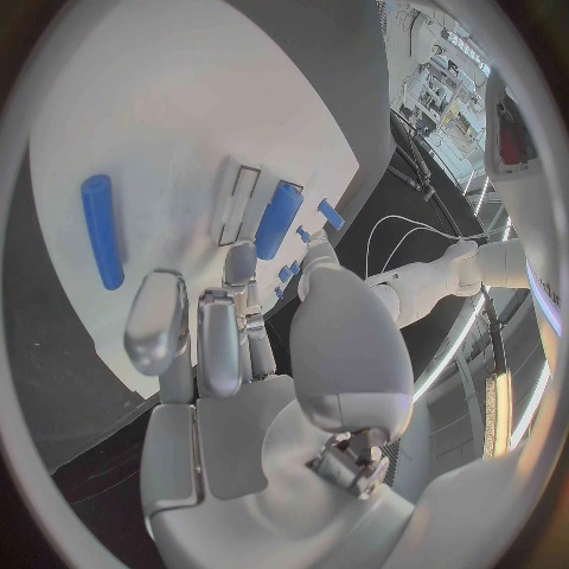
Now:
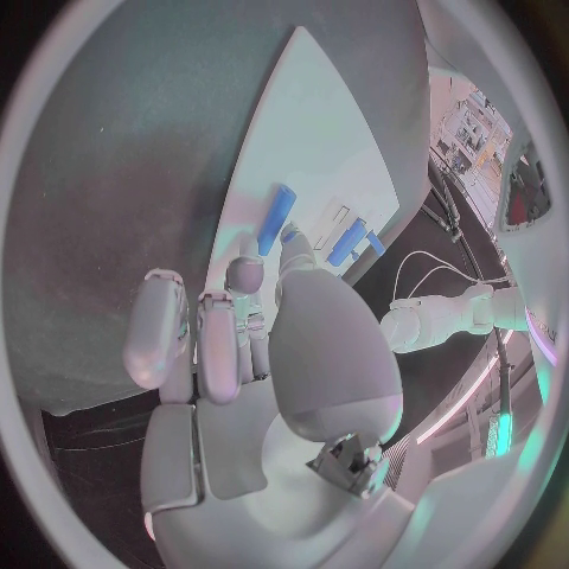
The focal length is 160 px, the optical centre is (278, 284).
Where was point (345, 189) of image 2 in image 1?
[247, 143]
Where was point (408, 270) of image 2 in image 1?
[379, 240]
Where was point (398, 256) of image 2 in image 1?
[366, 226]
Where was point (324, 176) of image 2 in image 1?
[183, 131]
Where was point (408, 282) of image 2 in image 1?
[380, 253]
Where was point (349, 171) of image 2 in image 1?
[241, 111]
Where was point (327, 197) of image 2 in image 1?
[211, 164]
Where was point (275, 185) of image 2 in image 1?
[92, 185]
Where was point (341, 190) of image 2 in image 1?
[239, 146]
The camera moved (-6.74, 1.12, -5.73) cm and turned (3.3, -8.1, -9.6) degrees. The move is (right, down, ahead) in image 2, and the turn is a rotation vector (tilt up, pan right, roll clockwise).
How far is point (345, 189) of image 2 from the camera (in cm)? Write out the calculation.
In image 1: (247, 143)
Lens distortion: too large to triangulate
Depth: about 15.3 cm
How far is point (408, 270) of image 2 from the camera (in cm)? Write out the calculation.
In image 1: (379, 240)
Lens distortion: too large to triangulate
Depth: about 62.7 cm
